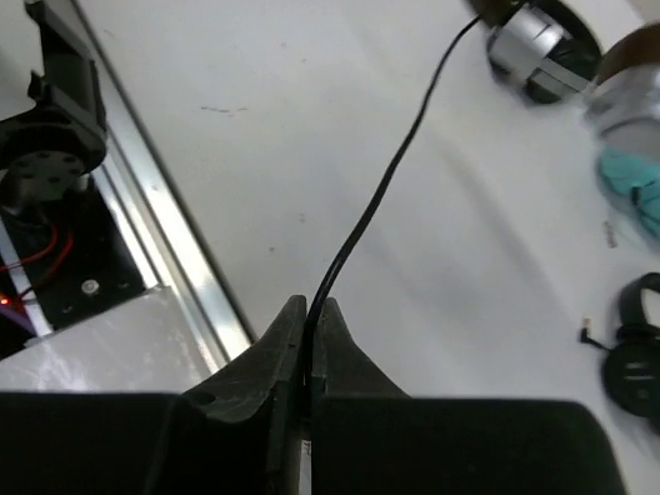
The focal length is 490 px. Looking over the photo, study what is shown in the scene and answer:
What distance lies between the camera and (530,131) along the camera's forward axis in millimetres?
542

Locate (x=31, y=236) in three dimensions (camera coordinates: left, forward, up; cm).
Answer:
(21.6, 35.3, 0.8)

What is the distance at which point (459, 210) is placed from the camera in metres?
0.475

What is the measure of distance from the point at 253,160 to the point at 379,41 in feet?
0.691

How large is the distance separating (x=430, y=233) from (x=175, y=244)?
22.7 centimetres

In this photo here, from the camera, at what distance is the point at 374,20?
536 mm

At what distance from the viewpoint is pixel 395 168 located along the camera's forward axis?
47.1 centimetres

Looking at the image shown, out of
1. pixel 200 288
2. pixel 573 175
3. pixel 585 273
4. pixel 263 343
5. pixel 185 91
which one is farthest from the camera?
pixel 573 175

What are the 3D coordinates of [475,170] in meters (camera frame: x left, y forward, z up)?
(-0.149, 0.499, 0.078)

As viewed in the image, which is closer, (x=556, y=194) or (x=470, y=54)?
(x=556, y=194)

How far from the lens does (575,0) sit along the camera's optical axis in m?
0.656

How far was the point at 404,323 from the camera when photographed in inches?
16.42

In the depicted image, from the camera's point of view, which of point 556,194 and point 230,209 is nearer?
point 230,209

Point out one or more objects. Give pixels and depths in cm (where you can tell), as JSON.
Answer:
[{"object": "metal rail", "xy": [160, 236], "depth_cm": 39.1}, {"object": "thin black cable", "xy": [378, 193]}]

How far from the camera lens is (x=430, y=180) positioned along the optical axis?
0.479 metres

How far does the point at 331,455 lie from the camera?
0.101 ft

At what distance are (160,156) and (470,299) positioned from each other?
298mm

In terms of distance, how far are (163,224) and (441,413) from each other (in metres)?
0.388
